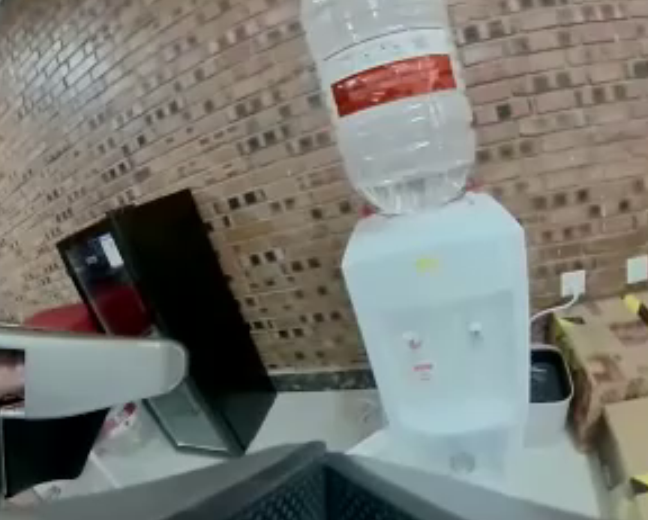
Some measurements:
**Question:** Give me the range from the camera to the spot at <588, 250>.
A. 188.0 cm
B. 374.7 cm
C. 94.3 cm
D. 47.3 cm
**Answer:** C.

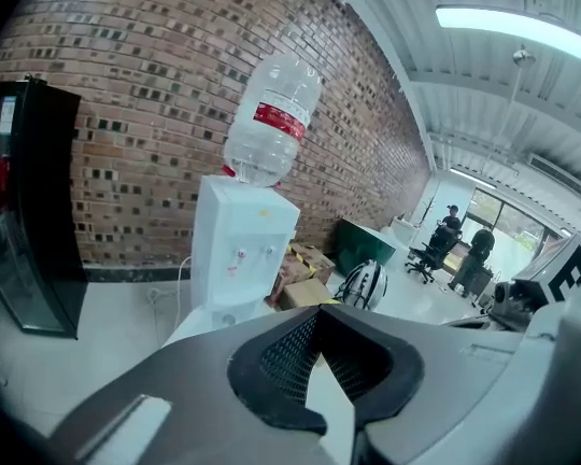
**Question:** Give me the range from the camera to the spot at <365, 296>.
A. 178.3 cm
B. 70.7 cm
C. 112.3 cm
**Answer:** C.

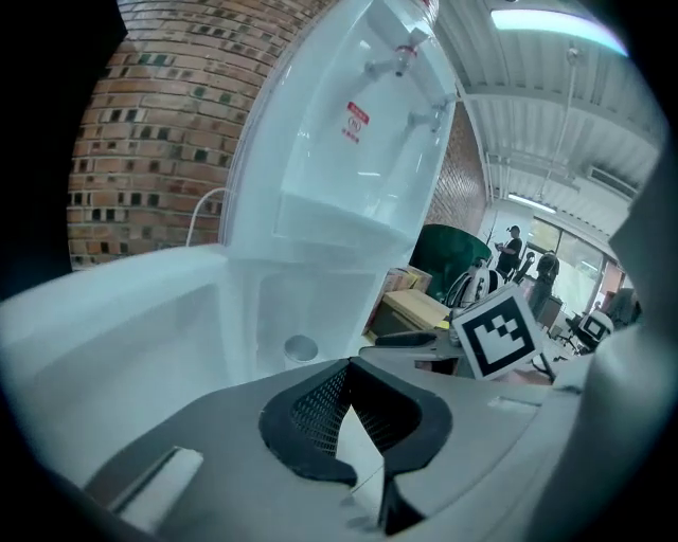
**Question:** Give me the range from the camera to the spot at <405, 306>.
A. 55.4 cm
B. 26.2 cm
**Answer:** A.

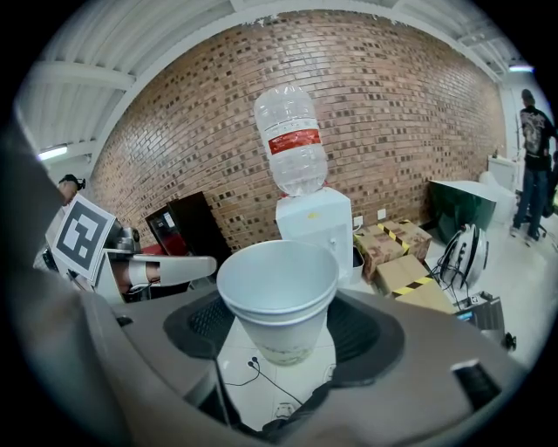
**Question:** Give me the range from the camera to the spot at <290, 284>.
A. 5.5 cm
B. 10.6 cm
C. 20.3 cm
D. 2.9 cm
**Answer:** B.

